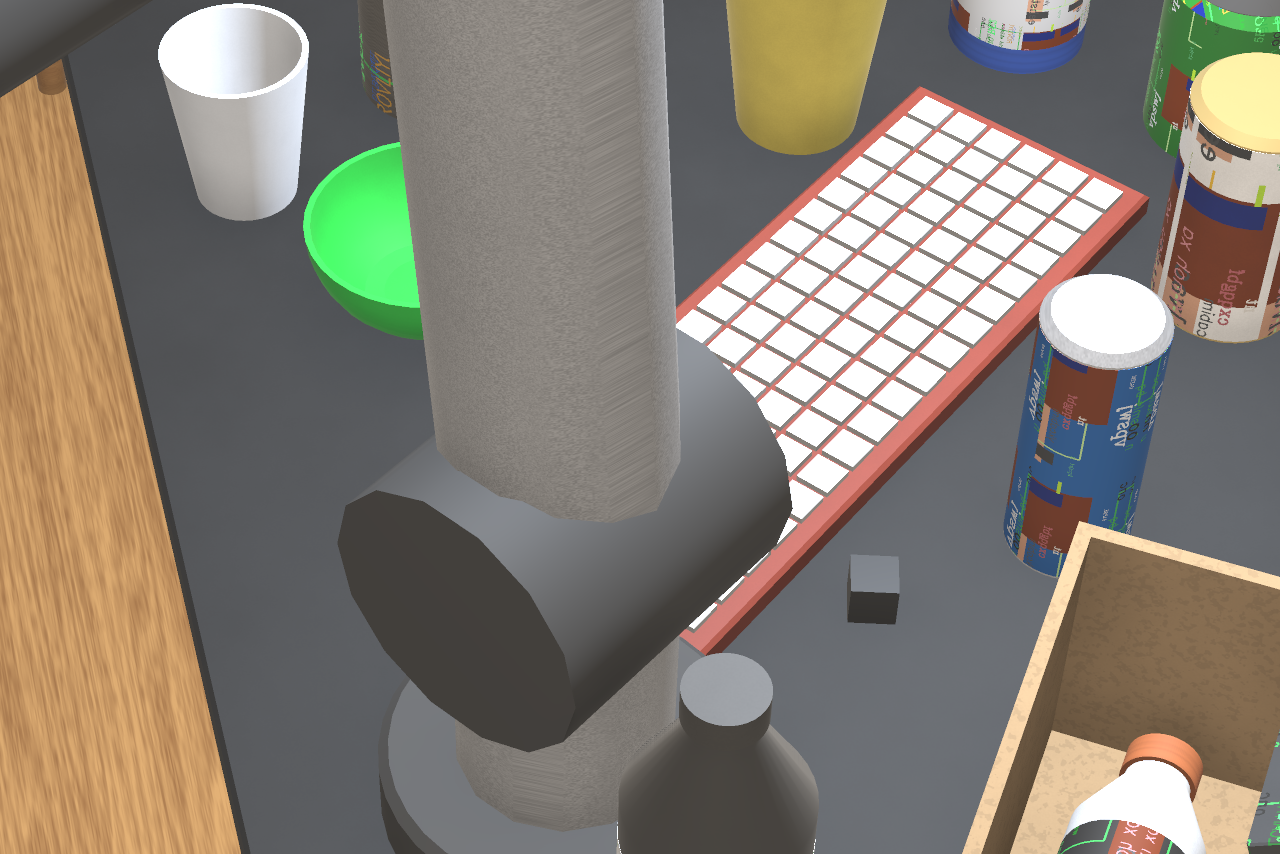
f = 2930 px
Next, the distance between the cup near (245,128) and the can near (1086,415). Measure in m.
About 0.41 metres

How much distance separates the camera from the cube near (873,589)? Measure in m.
About 1.20 metres

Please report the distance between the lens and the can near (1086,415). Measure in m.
About 1.16 metres

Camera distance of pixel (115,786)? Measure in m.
About 2.31 metres

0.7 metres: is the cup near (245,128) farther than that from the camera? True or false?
True

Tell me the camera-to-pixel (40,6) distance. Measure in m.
About 0.97 metres

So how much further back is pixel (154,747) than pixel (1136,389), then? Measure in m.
About 1.19 metres

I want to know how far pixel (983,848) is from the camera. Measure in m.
About 0.99 metres

